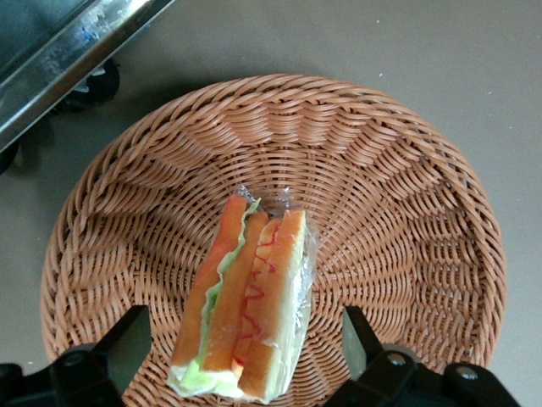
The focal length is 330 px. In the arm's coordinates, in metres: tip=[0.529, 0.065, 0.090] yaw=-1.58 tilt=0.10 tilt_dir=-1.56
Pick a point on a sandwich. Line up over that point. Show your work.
Sandwich: at (267, 297)
Where the gripper would land: (248, 313)
Error right in the picture ≈ 0.009 m
Error up in the picture ≈ 0.012 m
Picture right, in the arm's axes = (cos(yaw), sin(yaw)) = (cos(-1.58), sin(-1.58)) = (-0.009, -1.000)
Picture up, in the arm's axes = (-sin(yaw), cos(yaw)) = (1.000, -0.009)
Move = error right × picture right + error up × picture up = 0.009 × (-0.009, -1.000) + 0.012 × (1.000, -0.009) = (0.012, -0.009) m
Target = tip + move = (0.529, 0.065) + (0.012, -0.009) = (0.541, 0.056) m
Length of the move = √(0.012² + (-0.009)²) = 0.015 m
Lined up already (within 0.02 m)? 0.015 < 0.02, so yes
